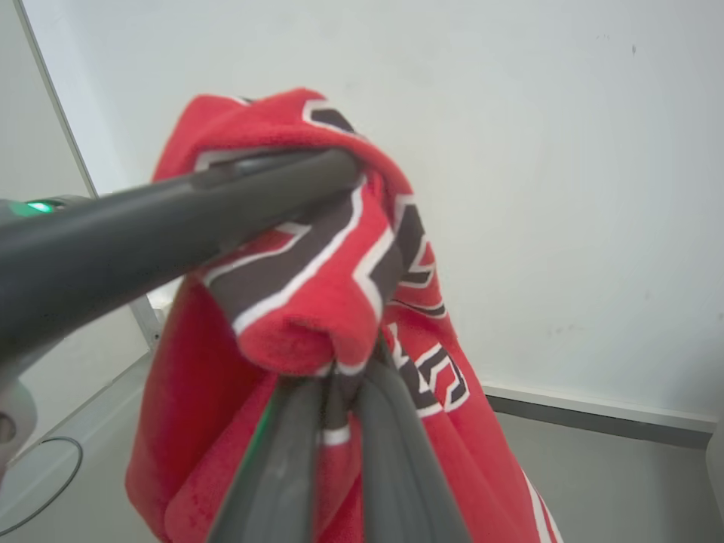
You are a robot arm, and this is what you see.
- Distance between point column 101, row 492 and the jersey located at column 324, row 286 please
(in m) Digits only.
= 0.835
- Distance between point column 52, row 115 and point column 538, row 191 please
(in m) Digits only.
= 0.865
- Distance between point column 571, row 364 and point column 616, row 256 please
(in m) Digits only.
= 0.191
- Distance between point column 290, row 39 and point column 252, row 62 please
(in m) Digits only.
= 0.079
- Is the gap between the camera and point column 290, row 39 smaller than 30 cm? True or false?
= false
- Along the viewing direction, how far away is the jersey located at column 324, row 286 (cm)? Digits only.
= 7.2
